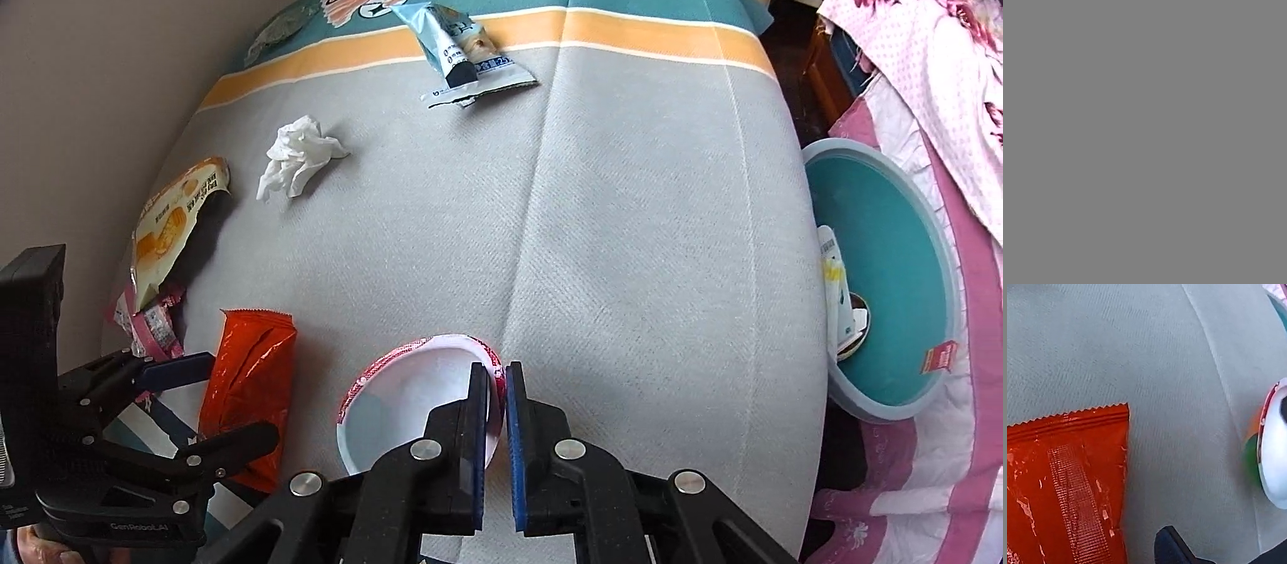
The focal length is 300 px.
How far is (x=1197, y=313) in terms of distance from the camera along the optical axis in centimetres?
22.4

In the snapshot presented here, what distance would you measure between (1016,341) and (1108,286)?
80mm

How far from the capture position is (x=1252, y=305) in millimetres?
286

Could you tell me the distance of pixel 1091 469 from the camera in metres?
0.110

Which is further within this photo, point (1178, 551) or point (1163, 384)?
point (1163, 384)

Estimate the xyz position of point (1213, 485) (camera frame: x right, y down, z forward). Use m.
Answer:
(0.041, 0.035, 0.176)

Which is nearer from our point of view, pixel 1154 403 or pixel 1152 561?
pixel 1152 561

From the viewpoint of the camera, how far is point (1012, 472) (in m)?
0.098

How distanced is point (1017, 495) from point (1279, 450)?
137 mm

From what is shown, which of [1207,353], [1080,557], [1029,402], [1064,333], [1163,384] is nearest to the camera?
[1080,557]

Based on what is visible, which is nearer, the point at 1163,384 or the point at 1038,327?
the point at 1038,327

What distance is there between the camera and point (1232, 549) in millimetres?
170

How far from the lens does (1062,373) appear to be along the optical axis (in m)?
0.148

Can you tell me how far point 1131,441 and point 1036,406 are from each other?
51 mm

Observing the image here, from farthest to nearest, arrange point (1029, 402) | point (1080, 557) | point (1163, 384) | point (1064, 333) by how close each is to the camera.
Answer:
point (1163, 384), point (1064, 333), point (1029, 402), point (1080, 557)

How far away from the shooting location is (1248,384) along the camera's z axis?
228 mm

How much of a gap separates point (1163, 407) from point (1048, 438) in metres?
0.082

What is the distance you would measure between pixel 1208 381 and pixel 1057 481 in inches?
5.25

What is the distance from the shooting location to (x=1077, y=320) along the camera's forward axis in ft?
0.540

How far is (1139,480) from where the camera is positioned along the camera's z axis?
0.494ft

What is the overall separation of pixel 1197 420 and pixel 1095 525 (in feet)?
0.338

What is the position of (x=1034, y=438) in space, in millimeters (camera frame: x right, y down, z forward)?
(-41, 5, 106)

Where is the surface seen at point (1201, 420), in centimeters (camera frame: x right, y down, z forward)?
(3.5, -0.3, 18.7)
